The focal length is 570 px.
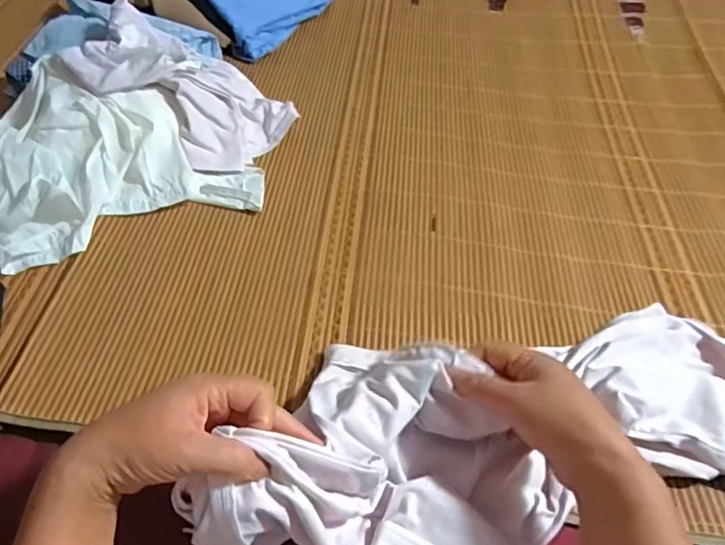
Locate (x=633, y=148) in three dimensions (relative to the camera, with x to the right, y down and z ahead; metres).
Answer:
(0.355, -0.166, 0.837)

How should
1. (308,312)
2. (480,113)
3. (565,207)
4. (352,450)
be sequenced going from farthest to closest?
(480,113) → (565,207) → (308,312) → (352,450)

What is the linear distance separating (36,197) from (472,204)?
49.7 cm

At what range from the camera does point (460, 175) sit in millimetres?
743

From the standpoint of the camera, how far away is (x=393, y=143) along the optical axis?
77.3 centimetres

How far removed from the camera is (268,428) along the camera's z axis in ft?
1.204

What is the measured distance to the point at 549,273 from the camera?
2.133 ft

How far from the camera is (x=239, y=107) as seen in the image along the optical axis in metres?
0.739

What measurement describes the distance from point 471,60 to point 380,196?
0.374 meters

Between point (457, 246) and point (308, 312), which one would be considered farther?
point (457, 246)

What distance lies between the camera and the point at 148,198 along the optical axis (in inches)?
24.80

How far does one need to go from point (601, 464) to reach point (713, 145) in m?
0.626

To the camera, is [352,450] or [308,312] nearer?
[352,450]

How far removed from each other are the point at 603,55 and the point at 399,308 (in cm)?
63.9

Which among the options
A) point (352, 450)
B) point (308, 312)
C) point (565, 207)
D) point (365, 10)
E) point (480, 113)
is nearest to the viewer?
point (352, 450)

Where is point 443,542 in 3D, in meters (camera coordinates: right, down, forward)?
(0.054, 0.191, 0.421)

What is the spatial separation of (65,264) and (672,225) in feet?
2.260

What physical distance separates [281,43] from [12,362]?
65.6 cm

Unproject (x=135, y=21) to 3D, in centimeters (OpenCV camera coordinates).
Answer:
(-31.1, -34.3, 74.5)

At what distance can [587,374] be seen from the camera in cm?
53.2

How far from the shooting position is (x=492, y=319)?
604 mm

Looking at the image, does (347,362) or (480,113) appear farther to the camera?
(480,113)

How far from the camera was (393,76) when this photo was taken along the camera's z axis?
89.7 centimetres
